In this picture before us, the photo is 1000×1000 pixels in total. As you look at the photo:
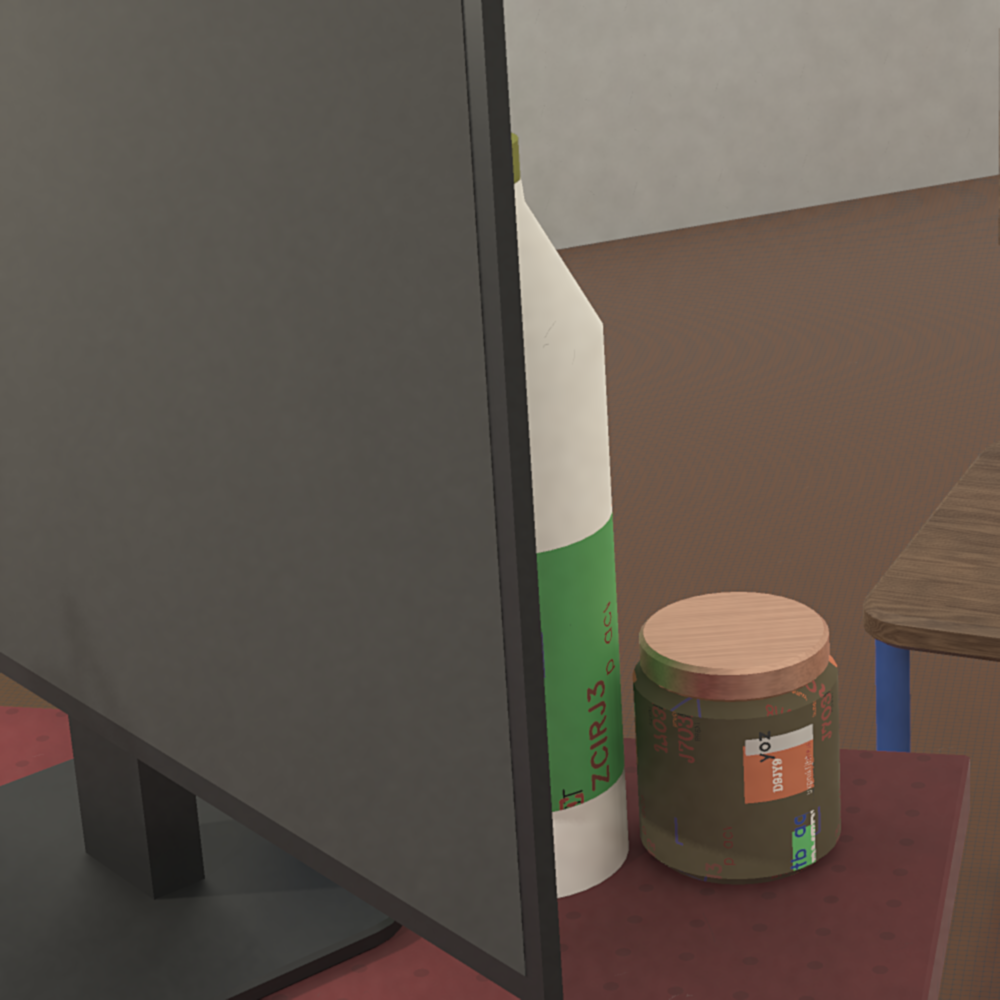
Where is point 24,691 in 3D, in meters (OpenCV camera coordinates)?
(-0.551, 0.222, 3.397)

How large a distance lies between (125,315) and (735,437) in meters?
2.981

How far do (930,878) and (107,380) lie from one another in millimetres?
397

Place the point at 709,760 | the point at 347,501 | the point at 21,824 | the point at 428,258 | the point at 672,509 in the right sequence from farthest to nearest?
1. the point at 672,509
2. the point at 21,824
3. the point at 709,760
4. the point at 347,501
5. the point at 428,258

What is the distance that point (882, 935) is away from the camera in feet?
3.821

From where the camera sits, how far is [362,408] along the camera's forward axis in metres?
0.951

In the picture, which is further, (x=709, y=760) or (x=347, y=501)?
(x=709, y=760)

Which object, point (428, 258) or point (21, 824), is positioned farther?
point (21, 824)

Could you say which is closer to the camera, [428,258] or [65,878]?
[428,258]

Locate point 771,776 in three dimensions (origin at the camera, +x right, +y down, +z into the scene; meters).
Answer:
(0.110, 0.112, 1.184)

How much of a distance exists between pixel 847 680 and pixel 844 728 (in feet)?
0.389

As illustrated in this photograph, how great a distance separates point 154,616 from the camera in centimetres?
111.1

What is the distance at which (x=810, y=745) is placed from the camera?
46.80 inches

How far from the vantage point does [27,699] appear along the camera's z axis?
337.7 cm

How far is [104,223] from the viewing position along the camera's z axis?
1.055 m

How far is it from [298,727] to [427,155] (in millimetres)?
252

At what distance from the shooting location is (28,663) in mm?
1214

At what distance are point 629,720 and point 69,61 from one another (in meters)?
2.249

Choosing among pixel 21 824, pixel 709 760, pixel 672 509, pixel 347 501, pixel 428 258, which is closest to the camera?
pixel 428 258

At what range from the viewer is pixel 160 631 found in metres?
1.111

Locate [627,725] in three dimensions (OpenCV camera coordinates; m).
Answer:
(0.140, 0.248, 3.224)

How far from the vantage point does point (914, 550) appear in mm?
2478

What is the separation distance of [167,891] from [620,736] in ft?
0.648
